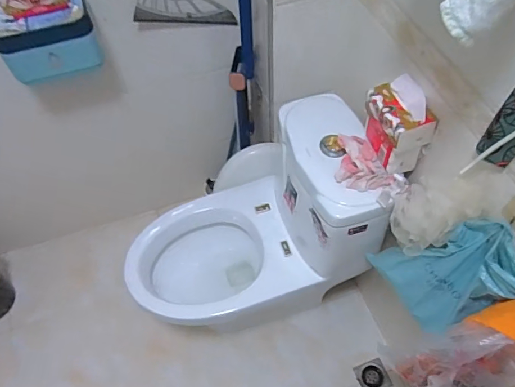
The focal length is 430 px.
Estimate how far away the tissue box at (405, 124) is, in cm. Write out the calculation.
Edge pixels: (404, 74), (404, 175)
Actual size ≈ 22.3 cm
Size in pixels = 175 - 74 = 101 px
Distance from the camera = focal length * actual size / size in pixels = 430 * 22.3 / 101 = 94.9 cm
